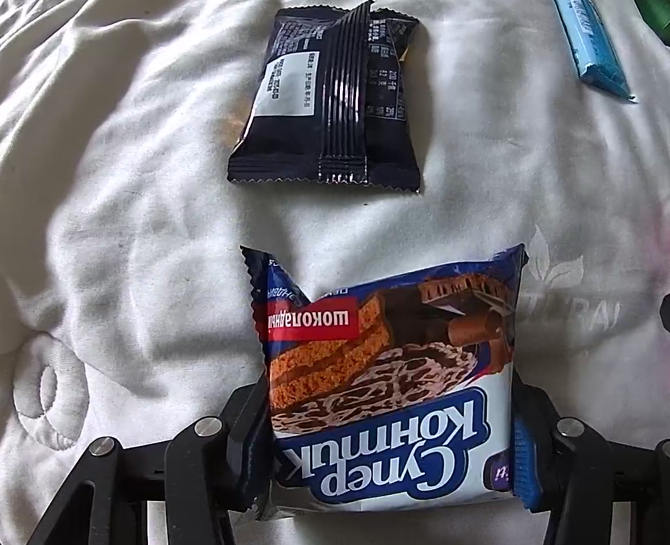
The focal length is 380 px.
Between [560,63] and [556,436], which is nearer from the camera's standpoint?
[556,436]

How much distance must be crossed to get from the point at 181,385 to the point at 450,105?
0.432ft

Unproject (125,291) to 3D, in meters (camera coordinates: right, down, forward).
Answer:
(-0.071, 0.007, 0.114)

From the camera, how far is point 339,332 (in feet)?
0.27

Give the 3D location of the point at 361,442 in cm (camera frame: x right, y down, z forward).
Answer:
(0.5, 3.7, 7.7)

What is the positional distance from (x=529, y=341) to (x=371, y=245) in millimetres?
60

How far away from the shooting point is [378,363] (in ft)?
0.26

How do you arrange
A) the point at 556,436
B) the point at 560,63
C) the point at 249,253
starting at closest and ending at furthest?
the point at 556,436
the point at 249,253
the point at 560,63

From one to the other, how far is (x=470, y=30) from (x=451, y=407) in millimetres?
147

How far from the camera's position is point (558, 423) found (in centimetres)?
6.8

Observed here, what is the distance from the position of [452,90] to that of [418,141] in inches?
1.11

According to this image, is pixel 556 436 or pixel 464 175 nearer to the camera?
pixel 556 436

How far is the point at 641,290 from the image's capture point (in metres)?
0.11

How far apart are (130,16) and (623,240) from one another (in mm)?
244

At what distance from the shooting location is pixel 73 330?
11.3 cm

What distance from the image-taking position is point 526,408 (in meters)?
0.07

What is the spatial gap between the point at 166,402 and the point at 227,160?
80 mm

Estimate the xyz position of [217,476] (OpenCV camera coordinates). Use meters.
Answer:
(-0.025, 0.041, 0.067)

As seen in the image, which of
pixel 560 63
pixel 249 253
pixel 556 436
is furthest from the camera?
pixel 560 63

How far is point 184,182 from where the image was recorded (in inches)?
4.70

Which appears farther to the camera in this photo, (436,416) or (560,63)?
(560,63)

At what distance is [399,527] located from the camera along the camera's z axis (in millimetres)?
96

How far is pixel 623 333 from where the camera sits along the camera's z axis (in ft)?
0.36
